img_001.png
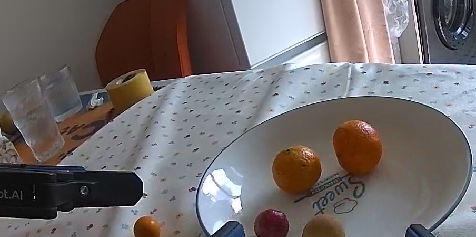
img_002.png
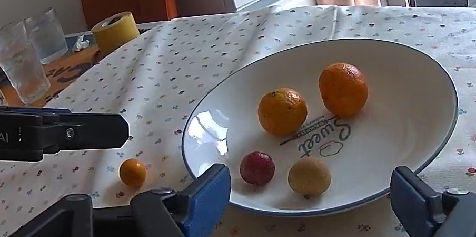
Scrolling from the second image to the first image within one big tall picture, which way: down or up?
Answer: up
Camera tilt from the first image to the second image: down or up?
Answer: down
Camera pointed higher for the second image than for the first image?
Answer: no
